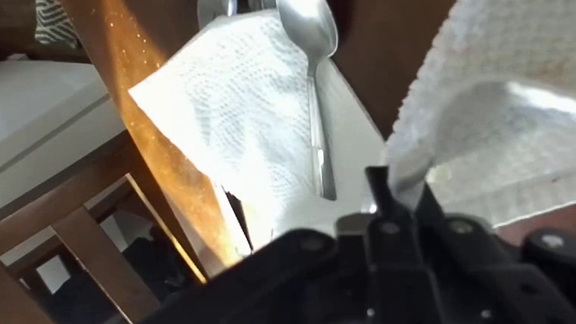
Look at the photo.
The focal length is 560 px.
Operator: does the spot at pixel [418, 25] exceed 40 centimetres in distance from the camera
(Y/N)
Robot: N
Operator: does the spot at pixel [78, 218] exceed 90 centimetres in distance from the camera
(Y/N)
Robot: N
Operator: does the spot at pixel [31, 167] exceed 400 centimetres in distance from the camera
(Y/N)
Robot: N
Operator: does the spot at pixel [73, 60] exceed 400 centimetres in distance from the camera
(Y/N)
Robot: N
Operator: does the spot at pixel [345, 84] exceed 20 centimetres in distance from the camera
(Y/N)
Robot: Y
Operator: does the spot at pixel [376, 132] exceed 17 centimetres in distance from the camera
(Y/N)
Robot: Y
